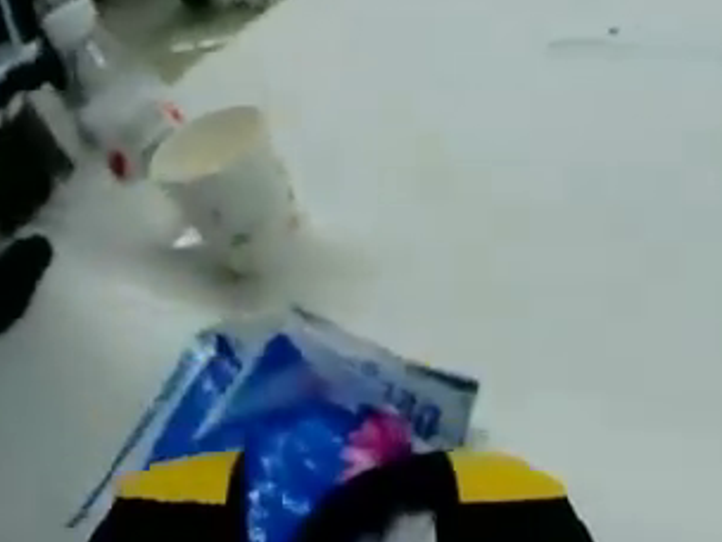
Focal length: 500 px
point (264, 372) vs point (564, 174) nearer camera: point (264, 372)
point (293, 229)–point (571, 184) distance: 15.9 cm
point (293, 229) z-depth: 27.9 cm
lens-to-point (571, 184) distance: 26.3 cm
